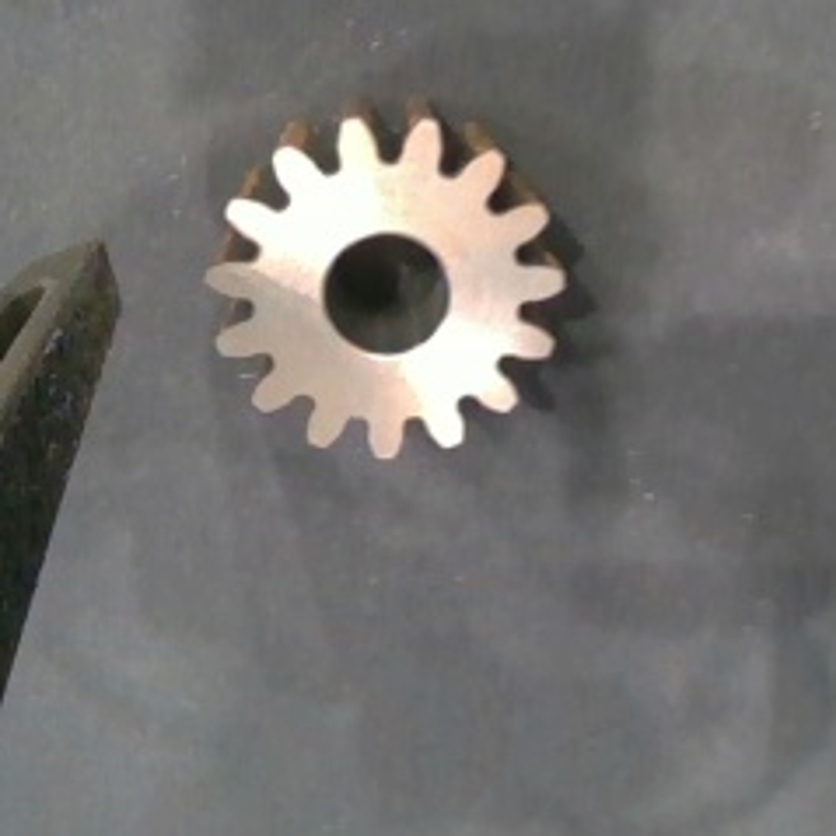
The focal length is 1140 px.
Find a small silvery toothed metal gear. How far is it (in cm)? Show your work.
Pixel: (386, 271)
Endpoints: (252, 174), (512, 382)
Size in pixels = sqrt((512 - 252)^2 + (382 - 174)^2) = 333 px
True size: about 4.5 cm
Distance = focal length * true size / size in pixels = 1140 * 4.5 / 333 = 15.4 cm
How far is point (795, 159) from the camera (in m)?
0.159
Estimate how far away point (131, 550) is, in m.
0.169
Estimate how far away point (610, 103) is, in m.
0.155
